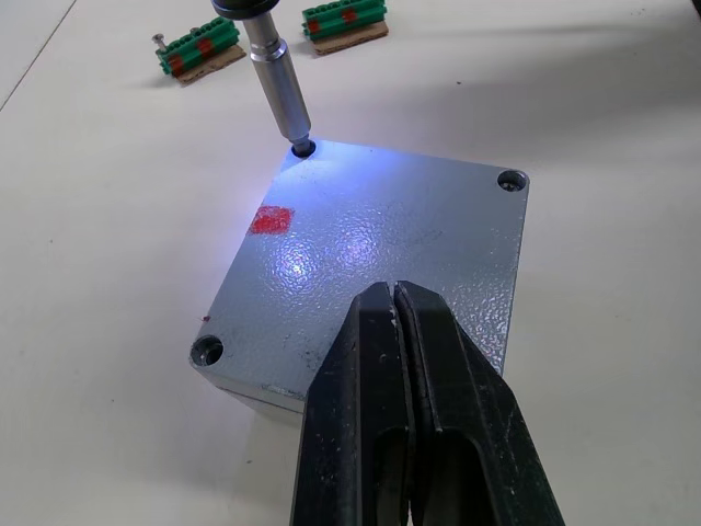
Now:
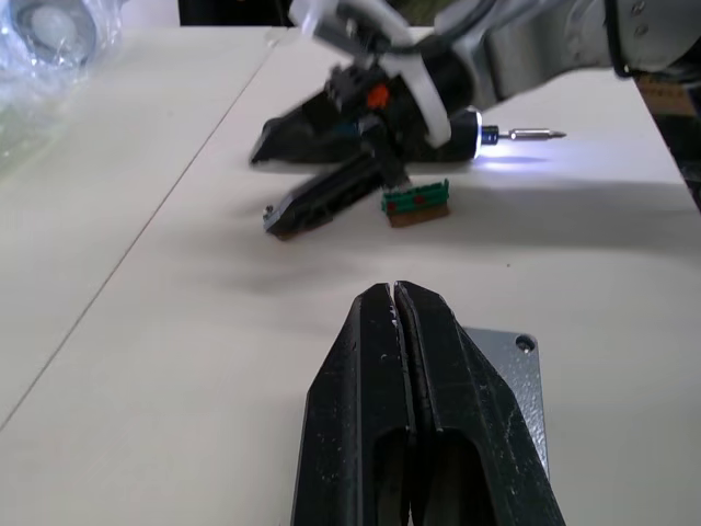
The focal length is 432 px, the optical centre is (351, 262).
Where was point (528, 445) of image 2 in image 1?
on the gripper
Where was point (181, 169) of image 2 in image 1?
[57, 17]
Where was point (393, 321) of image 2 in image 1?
on the gripper
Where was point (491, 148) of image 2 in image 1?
out of view
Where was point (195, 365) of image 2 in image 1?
[83, 233]
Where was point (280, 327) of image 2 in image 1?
[184, 179]
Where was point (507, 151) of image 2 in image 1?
out of view
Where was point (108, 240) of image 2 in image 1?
out of view
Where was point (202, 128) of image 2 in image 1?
out of view
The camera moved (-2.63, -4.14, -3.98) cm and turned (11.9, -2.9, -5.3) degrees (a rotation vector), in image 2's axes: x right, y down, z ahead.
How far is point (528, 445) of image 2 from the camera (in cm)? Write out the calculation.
Same point in image 1: it moves with the camera, so can't triangulate
Depth by eye ≈ 5.8 cm
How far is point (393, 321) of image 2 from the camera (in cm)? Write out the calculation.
Same point in image 1: it moves with the camera, so can't triangulate
Depth by eye ≈ 7.6 cm
